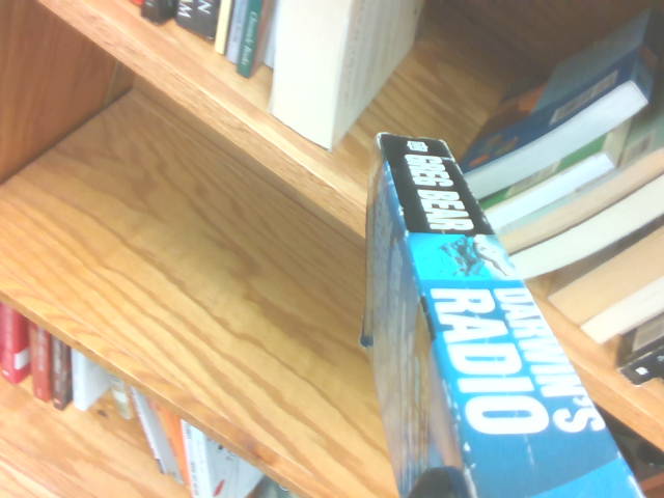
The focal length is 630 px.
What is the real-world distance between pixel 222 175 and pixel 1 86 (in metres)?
0.296

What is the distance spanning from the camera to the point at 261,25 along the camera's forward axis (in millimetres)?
373

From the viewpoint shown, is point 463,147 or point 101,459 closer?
point 463,147

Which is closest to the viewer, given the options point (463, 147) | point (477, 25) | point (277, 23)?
point (277, 23)

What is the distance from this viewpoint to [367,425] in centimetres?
70.5

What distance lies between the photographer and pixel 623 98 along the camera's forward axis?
35.3 cm

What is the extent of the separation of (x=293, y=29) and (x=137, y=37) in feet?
0.306

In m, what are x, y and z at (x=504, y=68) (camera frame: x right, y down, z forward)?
(0.158, -0.161, 0.586)

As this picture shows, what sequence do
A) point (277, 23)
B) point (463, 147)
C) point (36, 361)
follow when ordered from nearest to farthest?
point (277, 23), point (463, 147), point (36, 361)

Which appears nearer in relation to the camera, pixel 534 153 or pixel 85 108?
pixel 534 153

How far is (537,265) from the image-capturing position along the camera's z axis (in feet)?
1.238

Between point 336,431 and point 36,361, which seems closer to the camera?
point 336,431

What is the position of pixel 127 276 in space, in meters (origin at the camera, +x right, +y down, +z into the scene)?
(-0.218, 0.036, 0.667)

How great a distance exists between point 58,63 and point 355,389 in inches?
18.22

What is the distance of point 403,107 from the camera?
46.6cm

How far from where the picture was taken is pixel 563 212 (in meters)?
0.363

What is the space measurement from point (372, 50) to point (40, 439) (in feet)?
2.506

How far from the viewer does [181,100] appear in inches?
14.85

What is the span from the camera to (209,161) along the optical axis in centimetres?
80.7

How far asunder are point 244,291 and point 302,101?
38.9 centimetres

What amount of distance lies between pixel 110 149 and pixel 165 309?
214 millimetres

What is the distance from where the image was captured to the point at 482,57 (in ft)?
1.894

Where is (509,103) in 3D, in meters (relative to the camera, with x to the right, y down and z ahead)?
(0.145, -0.115, 0.523)
